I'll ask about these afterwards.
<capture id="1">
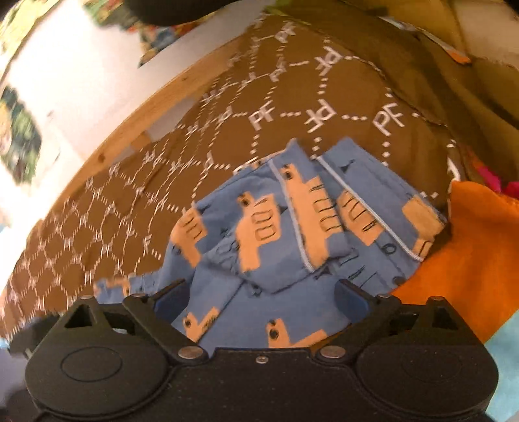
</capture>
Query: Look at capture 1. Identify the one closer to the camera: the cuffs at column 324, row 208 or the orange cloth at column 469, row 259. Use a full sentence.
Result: From the camera's viewpoint, the closer of the cuffs at column 324, row 208 and the orange cloth at column 469, row 259 is the orange cloth.
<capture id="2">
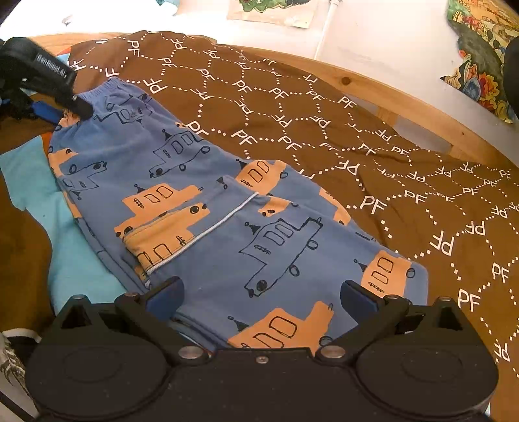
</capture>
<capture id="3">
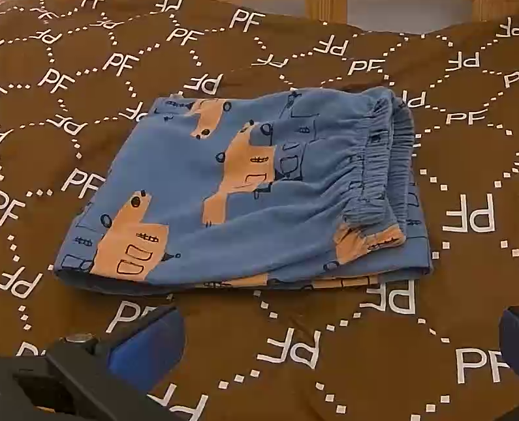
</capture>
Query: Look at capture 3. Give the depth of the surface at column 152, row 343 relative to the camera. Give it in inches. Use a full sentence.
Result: Relative to the camera, the surface at column 152, row 343 sits at a depth of 4.5 in.
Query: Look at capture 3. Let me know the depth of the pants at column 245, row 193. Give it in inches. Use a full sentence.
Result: The distance between the lens and the pants at column 245, row 193 is 12.1 in.
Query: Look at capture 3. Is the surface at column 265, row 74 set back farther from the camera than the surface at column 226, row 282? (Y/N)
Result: Y.
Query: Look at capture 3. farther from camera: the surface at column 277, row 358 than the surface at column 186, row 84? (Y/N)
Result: N.
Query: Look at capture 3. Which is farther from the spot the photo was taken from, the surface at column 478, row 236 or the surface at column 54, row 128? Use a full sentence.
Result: Out of the surface at column 478, row 236 and the surface at column 54, row 128, the one further from the camera is the surface at column 54, row 128.
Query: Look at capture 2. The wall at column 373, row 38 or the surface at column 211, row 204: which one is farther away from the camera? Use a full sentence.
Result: Looking at the wall at column 373, row 38 and the surface at column 211, row 204, the one further back is the wall at column 373, row 38.
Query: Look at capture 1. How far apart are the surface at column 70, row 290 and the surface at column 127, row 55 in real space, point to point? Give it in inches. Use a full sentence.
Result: The 3D distance between the surface at column 70, row 290 and the surface at column 127, row 55 comes to 21.5 in.
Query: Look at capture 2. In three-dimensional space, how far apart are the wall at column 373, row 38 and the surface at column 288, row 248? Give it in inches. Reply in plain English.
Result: Straight-line distance, the wall at column 373, row 38 to the surface at column 288, row 248: 21.9 in.
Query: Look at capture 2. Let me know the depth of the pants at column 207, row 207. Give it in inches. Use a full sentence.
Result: The scene depth at the pants at column 207, row 207 is 8.1 in.
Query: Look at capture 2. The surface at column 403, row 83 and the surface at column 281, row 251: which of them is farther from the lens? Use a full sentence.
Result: Measured from the camera, the farther of the surface at column 403, row 83 and the surface at column 281, row 251 is the surface at column 403, row 83.
